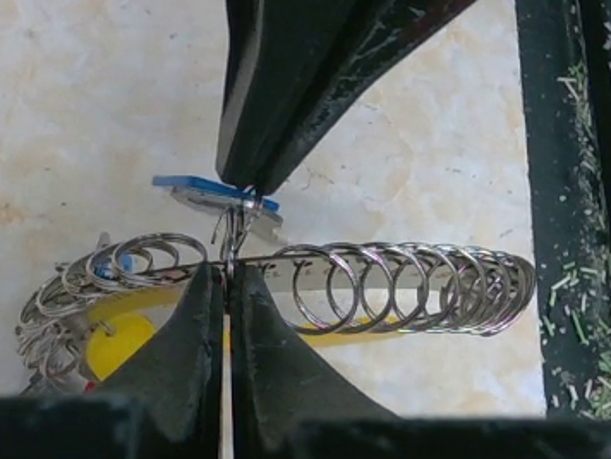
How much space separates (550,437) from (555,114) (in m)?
0.31

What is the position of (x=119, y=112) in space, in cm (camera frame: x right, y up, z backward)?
(-7.7, 4.8, -26.8)

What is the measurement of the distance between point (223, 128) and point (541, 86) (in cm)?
23.8

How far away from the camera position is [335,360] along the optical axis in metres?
0.25

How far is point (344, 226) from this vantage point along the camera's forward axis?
0.876ft

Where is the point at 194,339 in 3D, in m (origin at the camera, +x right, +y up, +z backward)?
(-0.017, -0.016, -0.100)

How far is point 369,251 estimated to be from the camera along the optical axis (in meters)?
0.15

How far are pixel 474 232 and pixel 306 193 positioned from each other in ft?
0.23

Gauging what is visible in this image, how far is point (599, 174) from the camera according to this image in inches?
12.39

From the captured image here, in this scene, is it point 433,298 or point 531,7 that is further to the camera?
point 531,7

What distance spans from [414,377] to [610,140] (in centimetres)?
14.6

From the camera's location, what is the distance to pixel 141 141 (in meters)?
0.27

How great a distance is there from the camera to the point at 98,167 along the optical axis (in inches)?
10.13

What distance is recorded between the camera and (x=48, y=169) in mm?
253

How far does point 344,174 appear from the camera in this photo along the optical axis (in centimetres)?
27.5

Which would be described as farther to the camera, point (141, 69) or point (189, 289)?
point (141, 69)

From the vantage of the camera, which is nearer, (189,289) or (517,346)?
(189,289)

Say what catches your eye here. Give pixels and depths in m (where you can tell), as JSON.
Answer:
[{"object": "keyring", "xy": [388, 286]}, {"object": "blue key", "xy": [193, 189], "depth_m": 0.155}, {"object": "yellow tag", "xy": [117, 341], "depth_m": 0.181}]
